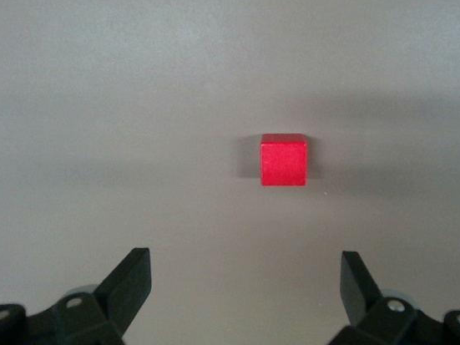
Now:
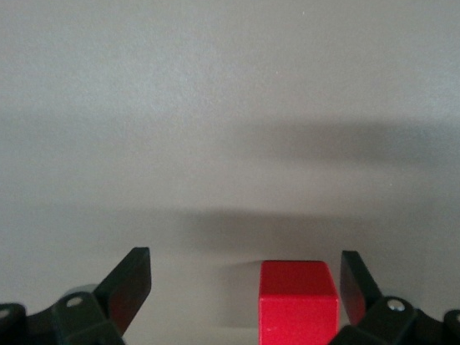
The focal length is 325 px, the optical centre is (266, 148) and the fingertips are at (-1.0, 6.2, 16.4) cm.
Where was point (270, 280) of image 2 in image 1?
[267, 138]
